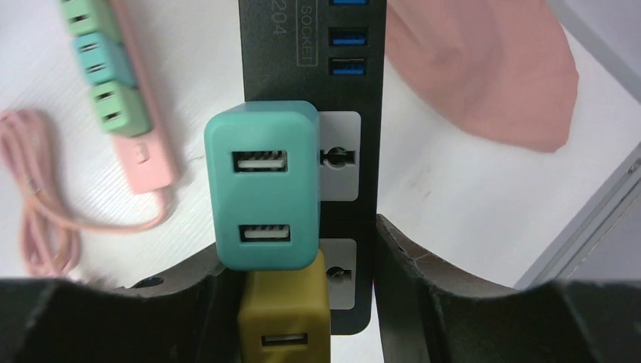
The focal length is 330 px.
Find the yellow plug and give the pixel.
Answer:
(283,318)

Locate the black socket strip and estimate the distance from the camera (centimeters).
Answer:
(355,76), 11.1 centimeters

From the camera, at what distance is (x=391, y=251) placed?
0.319 feet

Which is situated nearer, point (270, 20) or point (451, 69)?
point (270, 20)

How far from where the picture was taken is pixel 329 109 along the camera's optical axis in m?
0.113

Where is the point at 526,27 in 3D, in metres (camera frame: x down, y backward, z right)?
(-0.163, -0.341, 0.219)

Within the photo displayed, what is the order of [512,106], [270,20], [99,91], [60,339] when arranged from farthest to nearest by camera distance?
1. [512,106]
2. [99,91]
3. [270,20]
4. [60,339]

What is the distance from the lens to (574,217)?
38.7 centimetres

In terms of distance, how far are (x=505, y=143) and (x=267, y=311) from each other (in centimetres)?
36.6

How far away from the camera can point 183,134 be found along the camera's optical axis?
0.350 metres

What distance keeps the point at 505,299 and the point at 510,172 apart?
1.270 feet

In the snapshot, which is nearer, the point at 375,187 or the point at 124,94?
the point at 375,187

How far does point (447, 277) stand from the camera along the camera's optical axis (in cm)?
7.7

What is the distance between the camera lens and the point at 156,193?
33.5 centimetres

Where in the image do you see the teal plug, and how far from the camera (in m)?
(260, 185), 0.082 m

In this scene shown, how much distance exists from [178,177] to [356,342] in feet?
0.870

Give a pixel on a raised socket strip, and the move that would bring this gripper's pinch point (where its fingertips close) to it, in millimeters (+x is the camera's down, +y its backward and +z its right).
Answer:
(287, 68), offset (-55, 39, -9)

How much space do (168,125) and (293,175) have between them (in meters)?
0.314

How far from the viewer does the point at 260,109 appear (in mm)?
86

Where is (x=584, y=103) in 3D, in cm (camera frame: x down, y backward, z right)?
(-9.2, -37.9, 31.1)

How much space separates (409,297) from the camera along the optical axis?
3.03 inches
